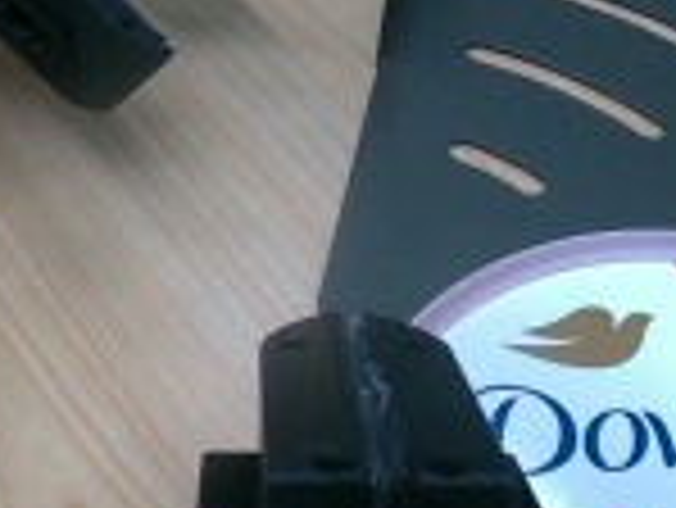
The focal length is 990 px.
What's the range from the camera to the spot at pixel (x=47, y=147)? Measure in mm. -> That's 246 millimetres.
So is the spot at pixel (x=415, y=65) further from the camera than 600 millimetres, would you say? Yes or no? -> No
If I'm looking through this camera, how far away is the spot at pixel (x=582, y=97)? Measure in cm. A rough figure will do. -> Roughly 27 centimetres from the viewpoint.
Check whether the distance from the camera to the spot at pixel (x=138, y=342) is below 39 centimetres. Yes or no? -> Yes
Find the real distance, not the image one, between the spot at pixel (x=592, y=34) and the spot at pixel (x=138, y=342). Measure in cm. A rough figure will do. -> They're about 16 centimetres apart.
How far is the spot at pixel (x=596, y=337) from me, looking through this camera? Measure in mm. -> It's 129 millimetres away.
